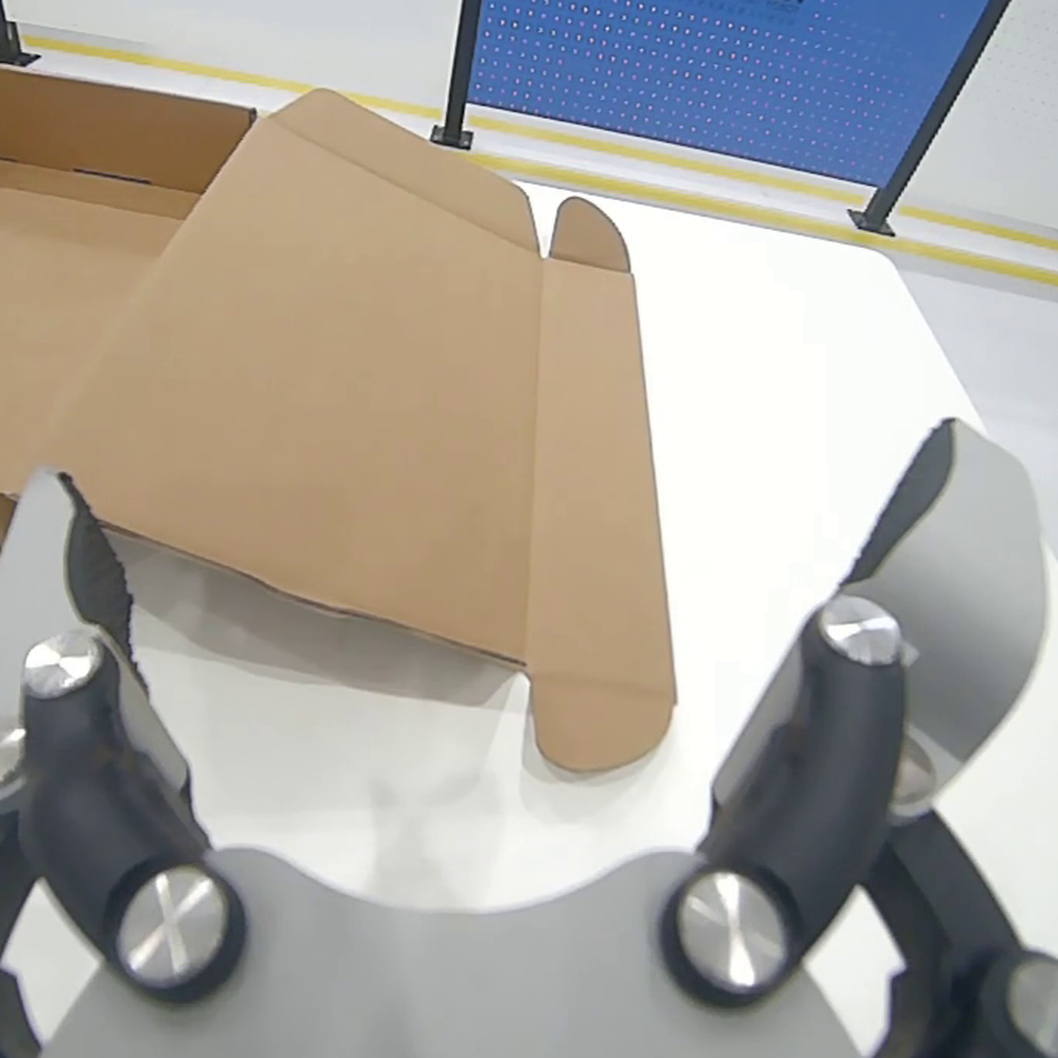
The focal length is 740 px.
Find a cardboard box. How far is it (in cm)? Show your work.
Position in the image: (349, 394)
Opposite edges: (159, 259), (657, 529)
Size in the image = sqrt((657 - 159)**2 + (529 - 259)**2) = 566 px
Physical size ~ 27.1 cm
Depth = focal length * physical size / size in the image = 740 * 27.1 / 566 = 35.4 cm
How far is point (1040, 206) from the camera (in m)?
2.40
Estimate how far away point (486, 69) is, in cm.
233.0
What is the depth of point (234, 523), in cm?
26.9
